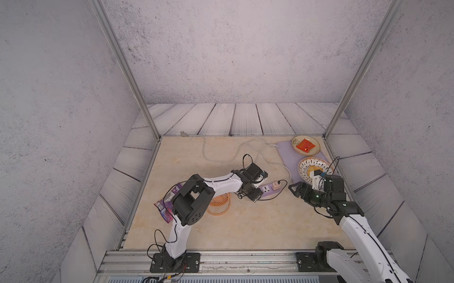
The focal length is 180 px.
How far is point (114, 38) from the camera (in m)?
0.791
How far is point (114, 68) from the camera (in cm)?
82.7
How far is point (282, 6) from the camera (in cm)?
73.7
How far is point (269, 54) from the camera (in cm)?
86.9
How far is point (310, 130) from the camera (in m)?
1.242
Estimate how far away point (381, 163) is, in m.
0.818
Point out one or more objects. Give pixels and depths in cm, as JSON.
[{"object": "red packet", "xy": [306, 145], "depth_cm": 114.3}, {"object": "aluminium front rail", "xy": [214, 262], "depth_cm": 75.7}, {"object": "purple placemat", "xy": [291, 159], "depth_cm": 109.3}, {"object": "beige plate", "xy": [313, 151], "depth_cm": 112.6}]
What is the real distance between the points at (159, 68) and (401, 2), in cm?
107.4
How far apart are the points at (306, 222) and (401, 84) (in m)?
0.710
